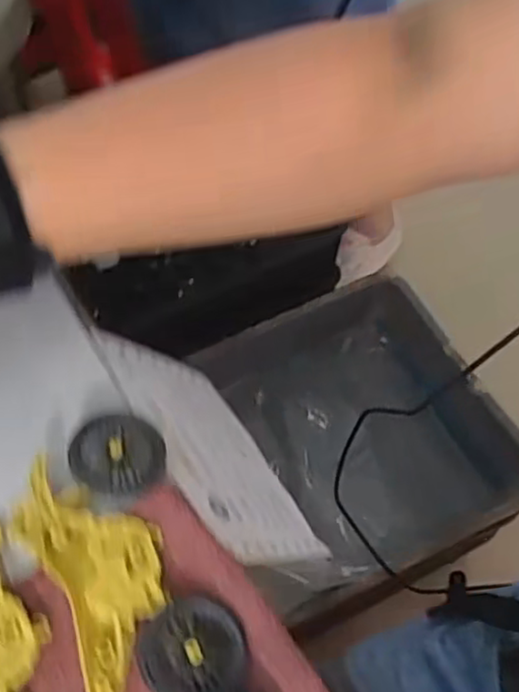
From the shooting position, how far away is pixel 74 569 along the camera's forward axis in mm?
245

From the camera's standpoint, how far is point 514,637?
0.399 metres

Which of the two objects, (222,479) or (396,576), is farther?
(396,576)

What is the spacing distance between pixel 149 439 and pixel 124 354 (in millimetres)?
65

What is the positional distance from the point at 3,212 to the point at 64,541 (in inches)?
4.70

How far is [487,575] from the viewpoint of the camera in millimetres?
987

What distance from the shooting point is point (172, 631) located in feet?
0.776

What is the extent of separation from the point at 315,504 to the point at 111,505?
71.2 centimetres

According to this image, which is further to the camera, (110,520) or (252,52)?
(252,52)

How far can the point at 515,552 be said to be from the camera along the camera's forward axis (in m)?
0.994

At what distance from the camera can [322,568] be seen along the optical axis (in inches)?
32.01

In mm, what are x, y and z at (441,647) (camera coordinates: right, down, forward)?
(117, 195, 431)

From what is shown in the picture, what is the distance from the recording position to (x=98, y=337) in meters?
0.323

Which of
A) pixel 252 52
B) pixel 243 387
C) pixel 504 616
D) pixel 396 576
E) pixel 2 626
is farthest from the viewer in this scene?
pixel 243 387

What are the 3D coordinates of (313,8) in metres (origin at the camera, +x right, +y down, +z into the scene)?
(0.061, -0.400, 0.936)

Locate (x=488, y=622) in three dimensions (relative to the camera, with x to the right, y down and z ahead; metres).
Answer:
(0.141, 0.171, 0.415)

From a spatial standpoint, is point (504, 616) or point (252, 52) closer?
point (252, 52)

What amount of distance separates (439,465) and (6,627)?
2.519ft

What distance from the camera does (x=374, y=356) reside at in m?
1.027

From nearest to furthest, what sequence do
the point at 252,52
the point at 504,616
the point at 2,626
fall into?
the point at 2,626 < the point at 252,52 < the point at 504,616

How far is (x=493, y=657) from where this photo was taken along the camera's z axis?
1.297 ft

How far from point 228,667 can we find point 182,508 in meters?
0.063
